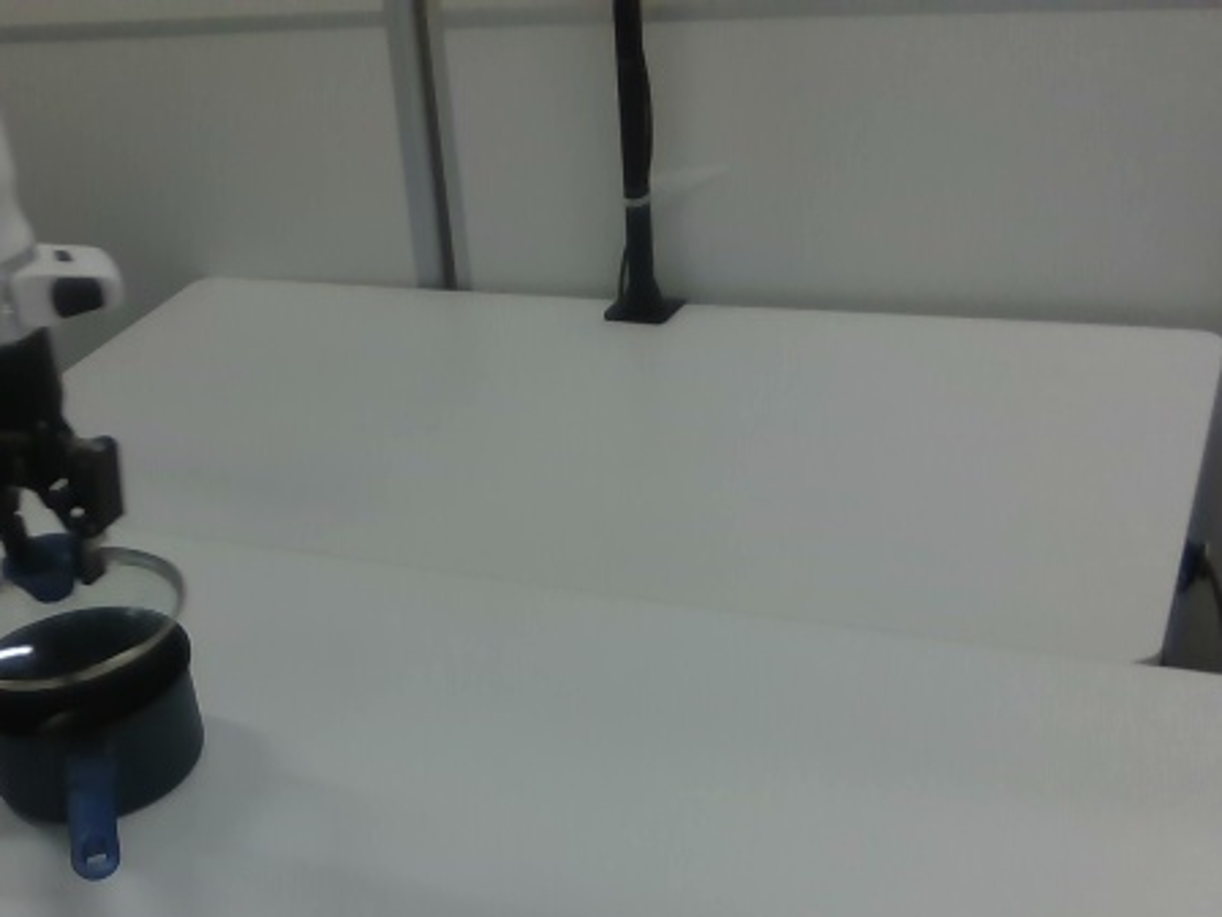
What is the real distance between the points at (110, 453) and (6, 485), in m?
0.084
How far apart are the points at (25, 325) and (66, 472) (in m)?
0.116
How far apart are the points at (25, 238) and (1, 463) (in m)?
0.153
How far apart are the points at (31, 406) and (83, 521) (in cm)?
8.6
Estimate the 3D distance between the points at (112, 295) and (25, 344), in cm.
6.4
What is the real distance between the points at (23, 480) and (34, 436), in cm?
3.9
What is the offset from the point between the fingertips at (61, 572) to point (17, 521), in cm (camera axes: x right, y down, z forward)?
-2.9, -3.5, -0.3
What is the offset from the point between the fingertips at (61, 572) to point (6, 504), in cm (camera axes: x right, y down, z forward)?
-3.5, -4.6, -0.8
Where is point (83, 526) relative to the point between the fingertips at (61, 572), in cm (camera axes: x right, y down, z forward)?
2.4, -2.8, -4.9
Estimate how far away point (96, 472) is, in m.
1.040
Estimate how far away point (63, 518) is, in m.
1.074
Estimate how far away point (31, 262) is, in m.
0.996
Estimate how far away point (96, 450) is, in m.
1.038
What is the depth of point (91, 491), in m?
1.048
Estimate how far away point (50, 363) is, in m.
1.034
